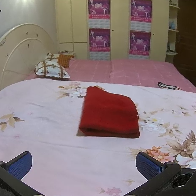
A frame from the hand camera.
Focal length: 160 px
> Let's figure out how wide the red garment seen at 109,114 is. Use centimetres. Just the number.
21.4
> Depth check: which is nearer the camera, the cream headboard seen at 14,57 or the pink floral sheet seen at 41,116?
pink floral sheet
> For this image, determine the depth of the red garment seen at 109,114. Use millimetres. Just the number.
573
